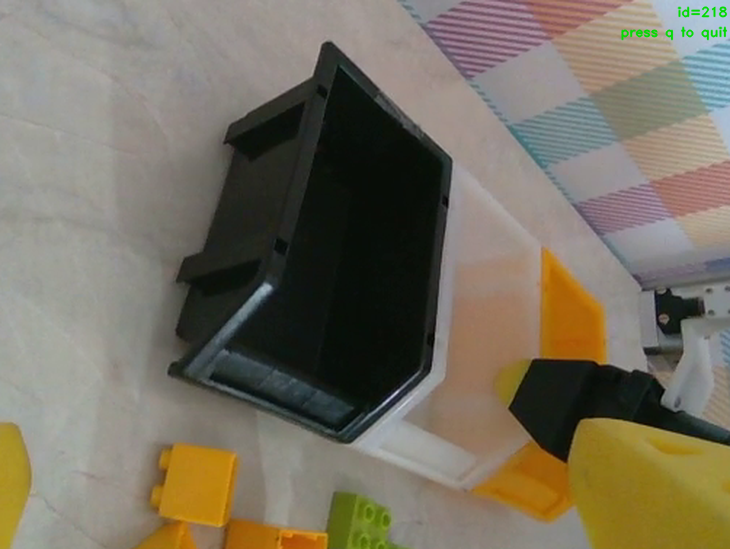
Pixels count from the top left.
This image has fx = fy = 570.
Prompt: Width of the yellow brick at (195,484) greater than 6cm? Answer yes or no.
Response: No.

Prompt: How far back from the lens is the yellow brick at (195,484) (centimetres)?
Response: 25.6cm.

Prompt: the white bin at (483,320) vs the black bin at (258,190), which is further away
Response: The white bin.

